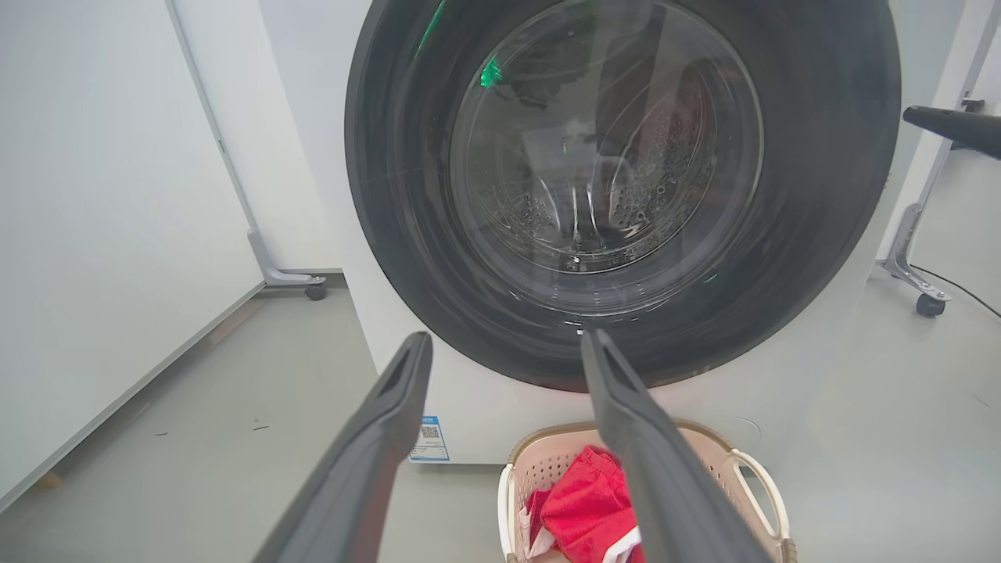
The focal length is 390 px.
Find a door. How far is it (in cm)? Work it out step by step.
Pixel: (822, 196)
Edges: (352, 195), (879, 195)
Size in the image = 879 − 352 = 527 px
Actual size ≈ 40.8 cm
Depth = focal length × actual size / size in the image = 390 × 40.8 / 527 = 30.2 cm
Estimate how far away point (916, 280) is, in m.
0.82
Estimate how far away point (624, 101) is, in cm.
34.3
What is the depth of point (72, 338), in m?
0.56
